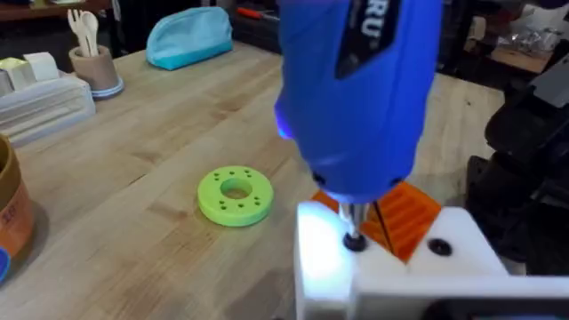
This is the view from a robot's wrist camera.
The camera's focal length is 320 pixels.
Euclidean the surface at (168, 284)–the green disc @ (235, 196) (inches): 5.2
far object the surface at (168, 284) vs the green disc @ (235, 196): green disc @ (235, 196)
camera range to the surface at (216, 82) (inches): 25.6
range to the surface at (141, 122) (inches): 19.9
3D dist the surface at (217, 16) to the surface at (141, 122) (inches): 13.9
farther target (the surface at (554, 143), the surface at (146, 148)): surface at (146, 148)
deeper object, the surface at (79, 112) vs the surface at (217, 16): surface at (217, 16)
